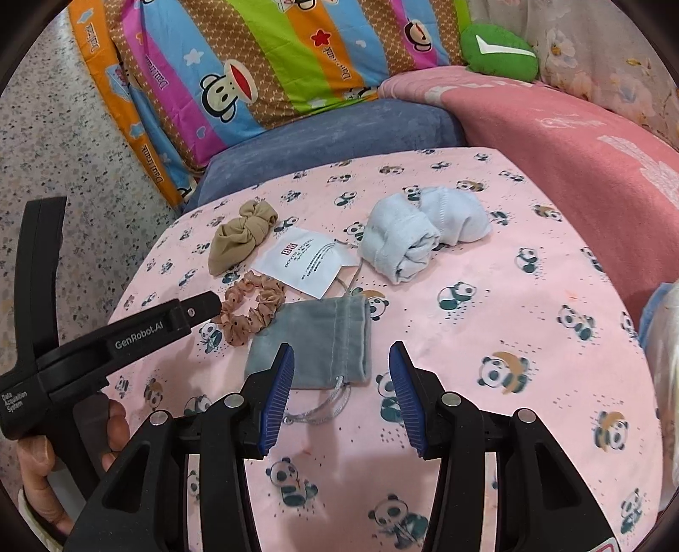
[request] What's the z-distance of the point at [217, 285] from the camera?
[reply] 27.5 cm.
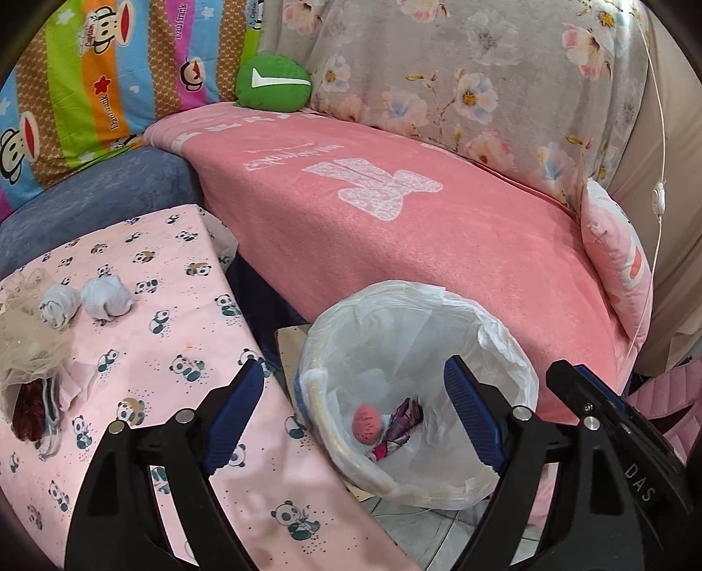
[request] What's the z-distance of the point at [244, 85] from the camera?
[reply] 88.3 cm.
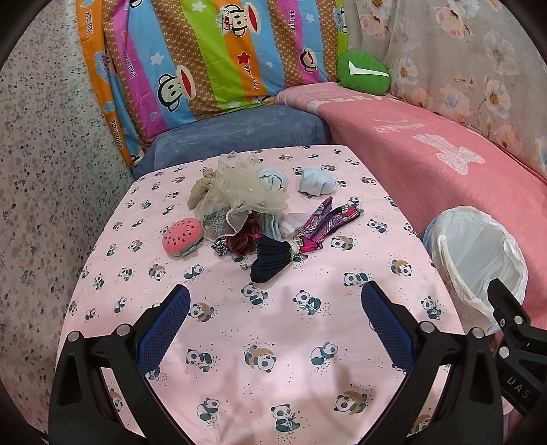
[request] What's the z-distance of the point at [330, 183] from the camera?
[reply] 38.1 cm.
